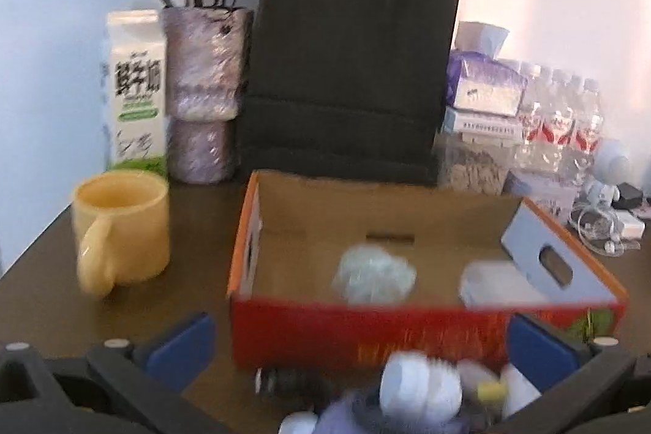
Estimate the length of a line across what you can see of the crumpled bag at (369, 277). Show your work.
Real span ≈ 6.5 cm
Endpoints: (337, 266), (411, 292)
Apparent span = sqrt((411 - 337)^2 + (292 - 266)^2) = 78 px
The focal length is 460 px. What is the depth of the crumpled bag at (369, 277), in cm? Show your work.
Distance from the camera = focal length * real span / apparent span = 460 * 6.5 / 78 = 38.3 cm
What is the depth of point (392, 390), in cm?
26.0
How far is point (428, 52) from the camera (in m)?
0.563
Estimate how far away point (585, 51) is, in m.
0.700
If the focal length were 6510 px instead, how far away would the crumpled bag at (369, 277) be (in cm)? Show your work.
Distance from the camera = focal length * real span / apparent span = 6510 * 6.5 / 78 = 542.5 cm
